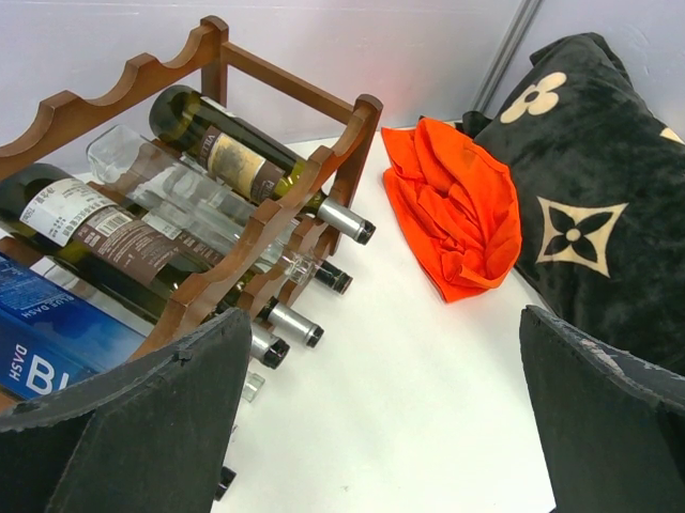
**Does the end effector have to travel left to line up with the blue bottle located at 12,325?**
yes

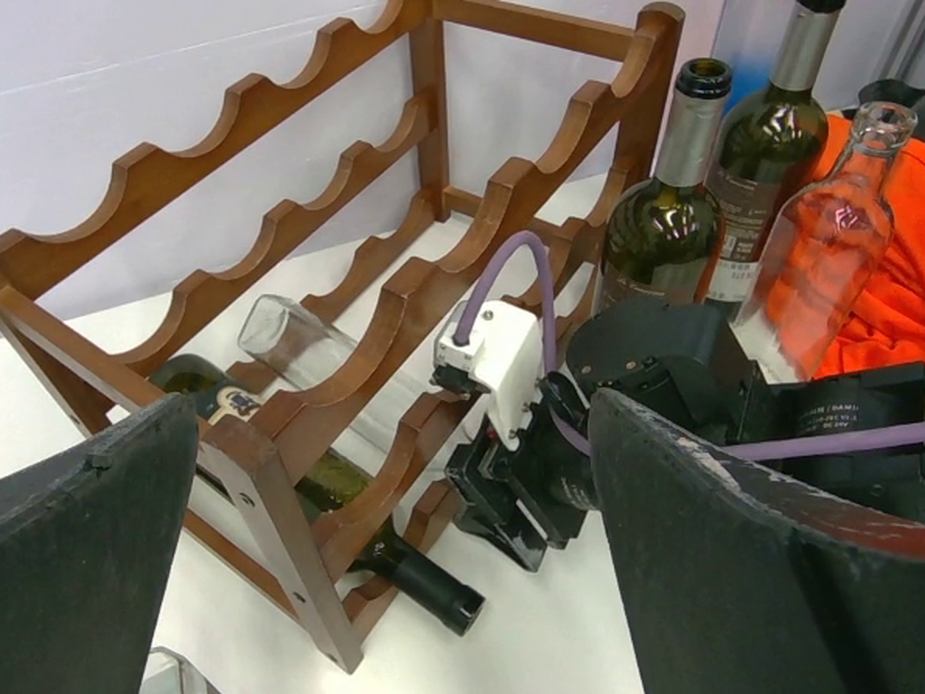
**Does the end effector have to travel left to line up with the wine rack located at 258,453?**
yes

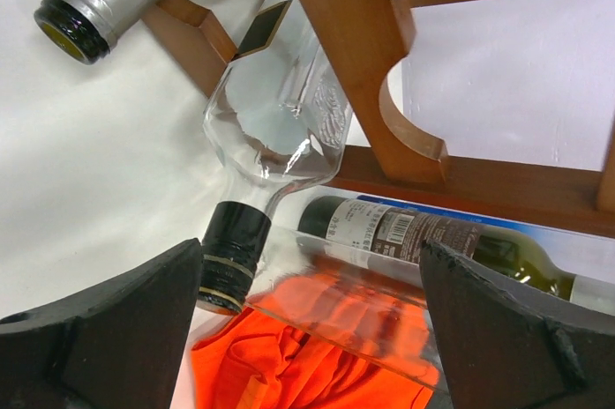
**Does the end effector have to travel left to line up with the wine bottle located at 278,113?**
yes

